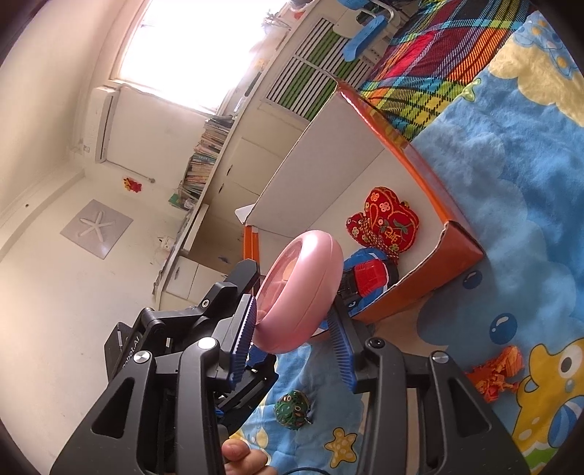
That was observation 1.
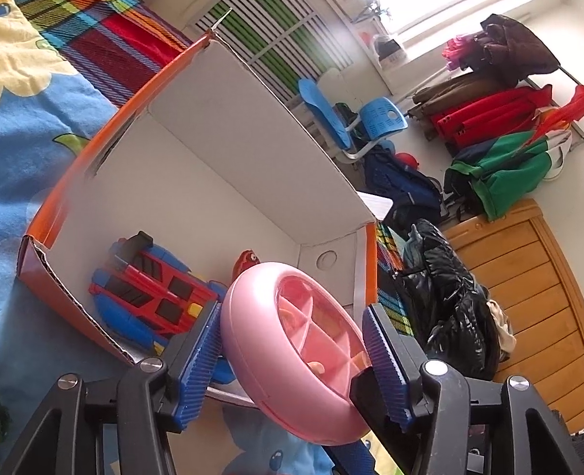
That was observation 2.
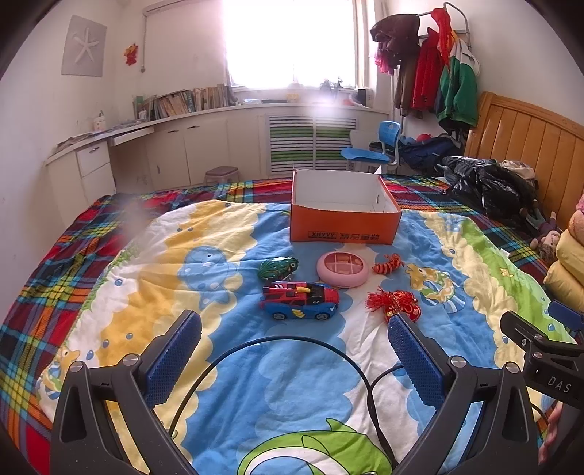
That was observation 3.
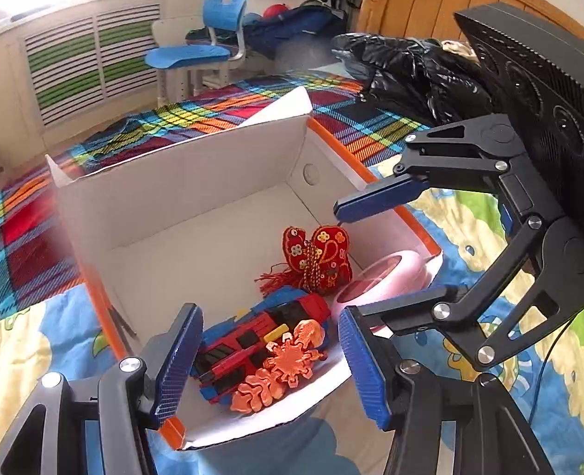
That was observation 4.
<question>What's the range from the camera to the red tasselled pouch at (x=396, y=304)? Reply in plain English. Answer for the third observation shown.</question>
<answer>From where the picture was taken, the red tasselled pouch at (x=396, y=304) is about 29.8 cm away.</answer>
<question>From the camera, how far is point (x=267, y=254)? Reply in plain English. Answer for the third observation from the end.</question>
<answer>In camera coordinates, point (x=267, y=254) has a depth of 27.8 cm.</answer>
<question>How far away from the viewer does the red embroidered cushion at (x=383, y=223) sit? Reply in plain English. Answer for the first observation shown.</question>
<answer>From where the picture was taken, the red embroidered cushion at (x=383, y=223) is about 16.3 cm away.</answer>
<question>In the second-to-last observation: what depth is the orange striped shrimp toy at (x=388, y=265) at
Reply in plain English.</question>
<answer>The orange striped shrimp toy at (x=388, y=265) lies at roughly 38.1 cm from the camera.</answer>
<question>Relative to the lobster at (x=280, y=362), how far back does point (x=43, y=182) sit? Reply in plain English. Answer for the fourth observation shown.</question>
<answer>Seen from the camera, point (x=43, y=182) lies further off than the lobster at (x=280, y=362) by about 14.7 cm.</answer>
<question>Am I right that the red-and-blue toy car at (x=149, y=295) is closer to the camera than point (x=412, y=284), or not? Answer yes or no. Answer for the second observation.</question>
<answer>Yes.</answer>
